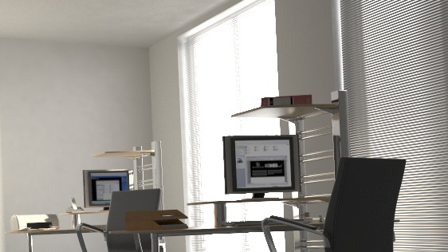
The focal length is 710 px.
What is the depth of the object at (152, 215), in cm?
426.5
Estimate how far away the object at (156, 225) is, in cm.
426.5
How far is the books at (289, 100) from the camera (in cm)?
465.2
